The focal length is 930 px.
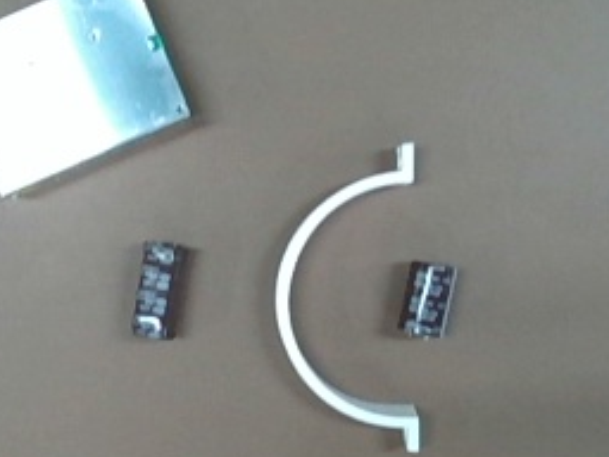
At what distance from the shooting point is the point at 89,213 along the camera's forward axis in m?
0.609

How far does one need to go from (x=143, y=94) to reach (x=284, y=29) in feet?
0.351

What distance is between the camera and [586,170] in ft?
2.079

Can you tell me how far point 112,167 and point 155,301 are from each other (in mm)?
96

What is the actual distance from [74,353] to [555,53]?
1.229 ft

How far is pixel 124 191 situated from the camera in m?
0.611

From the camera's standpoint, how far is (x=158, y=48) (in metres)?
0.573

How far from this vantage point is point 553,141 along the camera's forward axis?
63.2 cm

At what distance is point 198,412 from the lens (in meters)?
0.616

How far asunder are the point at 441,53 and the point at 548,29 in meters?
0.071

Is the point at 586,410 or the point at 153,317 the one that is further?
the point at 586,410

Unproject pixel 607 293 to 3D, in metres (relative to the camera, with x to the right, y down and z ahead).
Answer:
(0.201, 0.045, 0.636)

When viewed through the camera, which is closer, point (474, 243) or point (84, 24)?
point (84, 24)

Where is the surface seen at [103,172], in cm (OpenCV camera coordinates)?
(-13.4, -3.7, 61.0)

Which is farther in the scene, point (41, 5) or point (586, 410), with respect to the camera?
point (586, 410)

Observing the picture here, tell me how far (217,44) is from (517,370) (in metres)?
0.296

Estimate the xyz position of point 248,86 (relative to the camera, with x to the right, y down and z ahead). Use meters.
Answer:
(-0.038, -0.092, 0.616)

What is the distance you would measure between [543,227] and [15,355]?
14.36 inches

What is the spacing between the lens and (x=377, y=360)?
625 millimetres

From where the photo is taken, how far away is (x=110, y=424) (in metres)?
0.612

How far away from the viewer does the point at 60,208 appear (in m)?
0.608
